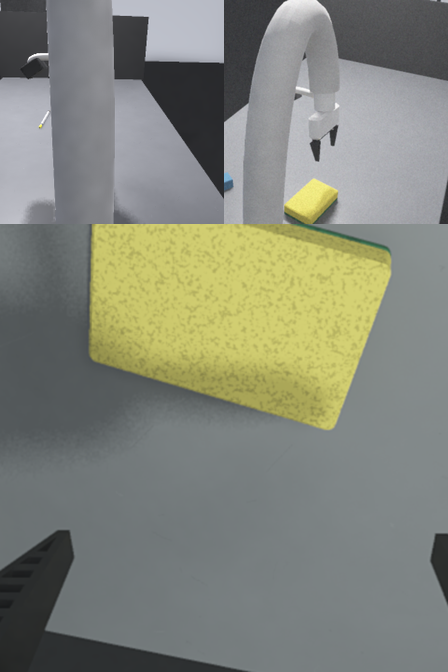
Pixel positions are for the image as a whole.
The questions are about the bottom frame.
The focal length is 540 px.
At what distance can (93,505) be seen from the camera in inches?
13.07

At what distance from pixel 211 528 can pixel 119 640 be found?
0.153 meters

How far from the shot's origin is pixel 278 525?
0.303 metres

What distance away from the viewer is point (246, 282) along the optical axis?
20.0cm

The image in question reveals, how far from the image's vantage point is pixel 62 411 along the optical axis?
0.970ft

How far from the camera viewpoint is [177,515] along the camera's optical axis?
0.318 metres

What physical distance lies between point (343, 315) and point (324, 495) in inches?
4.45

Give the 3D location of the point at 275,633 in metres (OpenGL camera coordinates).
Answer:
(0.035, -0.125, -0.359)

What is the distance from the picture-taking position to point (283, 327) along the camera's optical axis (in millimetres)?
206

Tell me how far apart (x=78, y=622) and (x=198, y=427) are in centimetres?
21.7

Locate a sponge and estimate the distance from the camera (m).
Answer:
(229,299), 0.206 m

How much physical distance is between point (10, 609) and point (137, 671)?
169.5 cm

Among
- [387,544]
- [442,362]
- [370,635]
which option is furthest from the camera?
[370,635]

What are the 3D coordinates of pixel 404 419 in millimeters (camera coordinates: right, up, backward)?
(84, 13, -246)

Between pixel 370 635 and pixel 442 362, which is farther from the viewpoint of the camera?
pixel 370 635

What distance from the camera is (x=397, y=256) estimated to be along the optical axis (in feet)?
0.681

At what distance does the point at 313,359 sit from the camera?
211 mm
